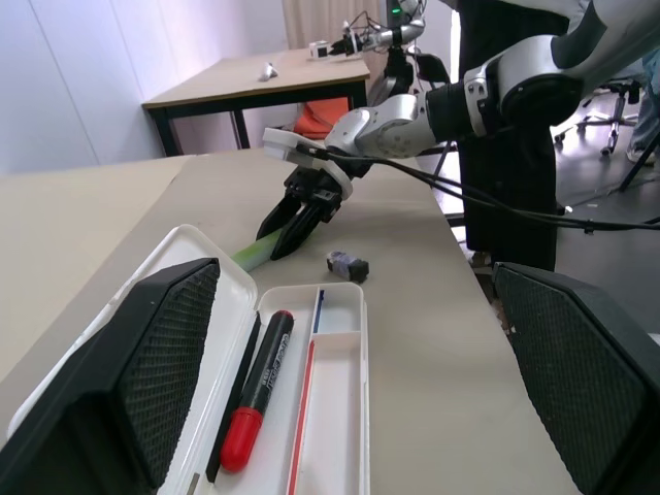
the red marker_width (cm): 1.5
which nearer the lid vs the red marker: red marker
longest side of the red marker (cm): 10.7
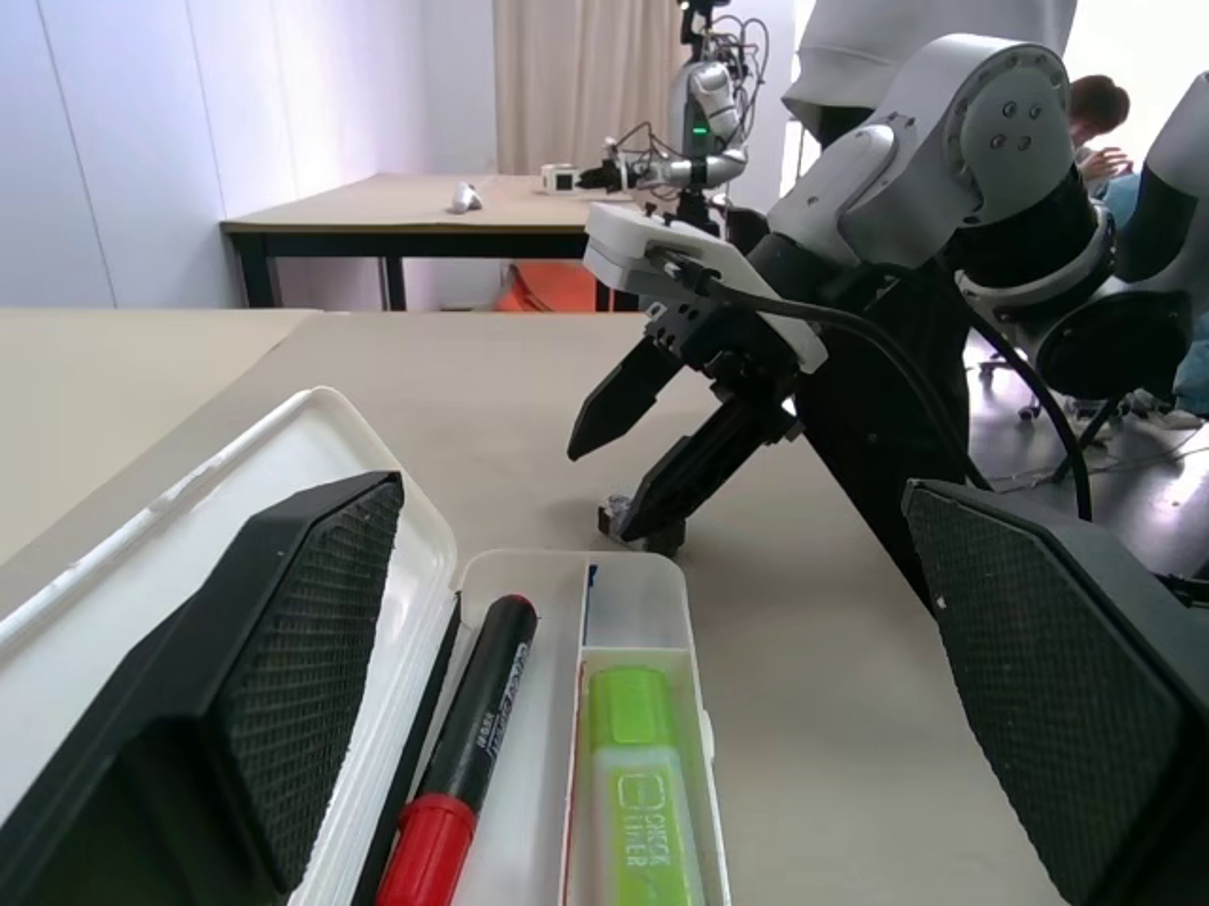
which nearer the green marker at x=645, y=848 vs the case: green marker
